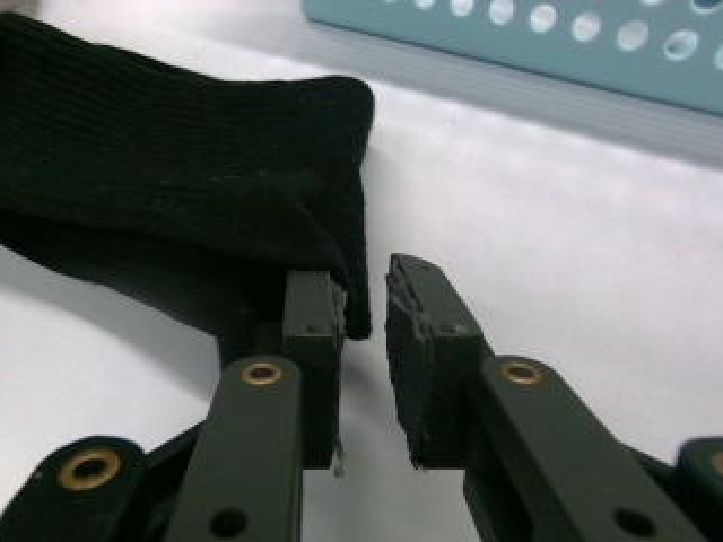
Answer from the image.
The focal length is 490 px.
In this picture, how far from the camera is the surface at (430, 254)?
Around 14.3 cm.

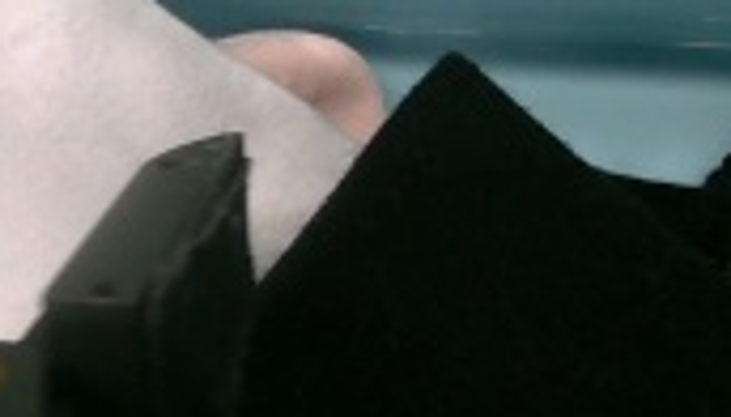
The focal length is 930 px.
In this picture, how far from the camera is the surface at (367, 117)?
Around 15.4 cm.

